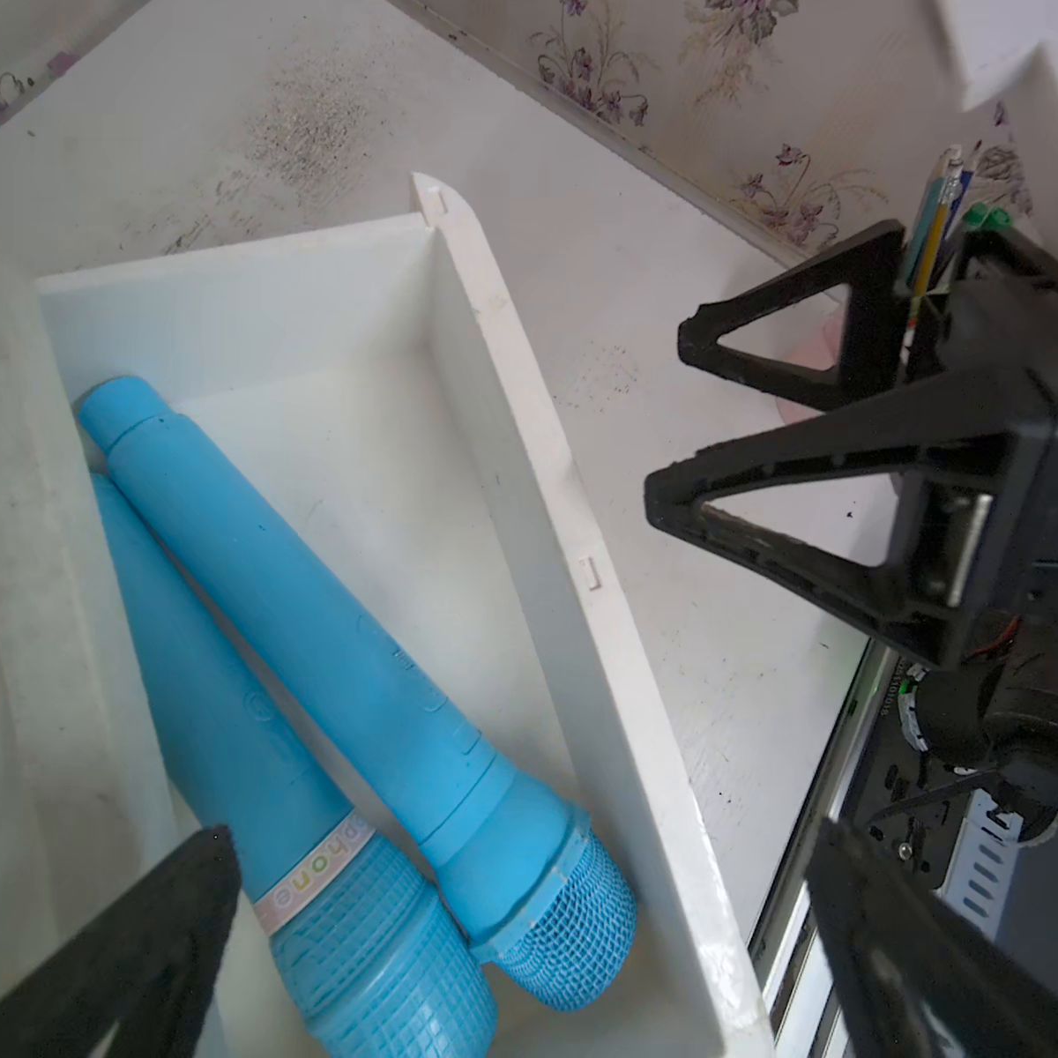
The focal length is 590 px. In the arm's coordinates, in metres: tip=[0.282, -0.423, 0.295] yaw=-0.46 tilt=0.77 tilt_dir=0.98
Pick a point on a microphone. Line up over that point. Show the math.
Microphone: pixel (534, 890)
Where the gripper would land: (492, 792)
Gap right in the picture ≈ 0.012 m
Gap up in the picture ≈ -0.023 m
Picture right, in the arm's axes = (cos(yaw), sin(yaw)) = (cos(-0.46), sin(-0.46)) = (0.896, -0.444)
Picture up, in the arm's axes = (-sin(yaw), cos(yaw)) = (0.444, 0.896)
Move = gap right × picture right + gap up × picture up = 0.012 × (0.896, -0.444) + (-0.023) × (0.444, 0.896) = (0.001, -0.026) m
New position = tip + move = (0.282, -0.423) + (0.001, -0.026) = (0.283, -0.449) m
Length of the move = √(0.001² + (-0.026)²) = 0.026 m
Lined up before moving (within 0.02 m)? 0.026 ≥ 0.02, so no
